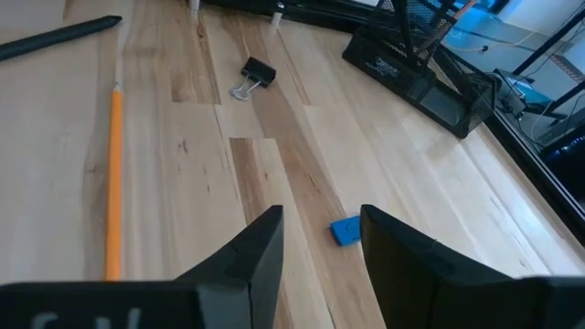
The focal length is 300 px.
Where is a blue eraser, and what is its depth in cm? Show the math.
Pixel: (345, 229)
Endpoints: (343, 218), (350, 245)
Span in the image = sqrt((350 - 343)^2 + (245 - 218)^2) = 28 px
Actual span: about 2.2 cm
Depth = focal length * actual span / span in the image = 300 * 2.2 / 28 = 23.6 cm
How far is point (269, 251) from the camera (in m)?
0.07
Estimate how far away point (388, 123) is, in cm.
36.0
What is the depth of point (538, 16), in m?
3.77
